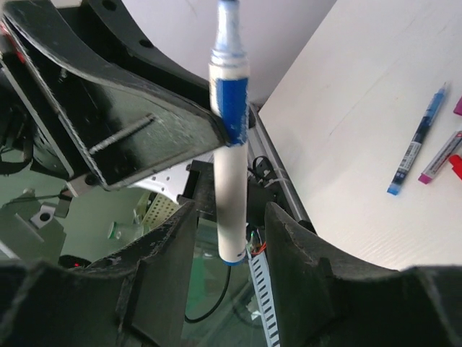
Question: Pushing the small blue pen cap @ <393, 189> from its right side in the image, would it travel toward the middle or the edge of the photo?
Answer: The middle.

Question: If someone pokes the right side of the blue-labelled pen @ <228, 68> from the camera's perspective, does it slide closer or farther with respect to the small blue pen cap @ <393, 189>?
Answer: Farther.

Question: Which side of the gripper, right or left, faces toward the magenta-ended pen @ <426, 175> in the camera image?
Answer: Right.

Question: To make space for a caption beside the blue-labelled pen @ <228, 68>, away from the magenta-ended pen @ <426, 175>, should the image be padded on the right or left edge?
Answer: Left.

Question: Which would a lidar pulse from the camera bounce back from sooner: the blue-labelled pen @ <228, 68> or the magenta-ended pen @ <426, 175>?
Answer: The blue-labelled pen.

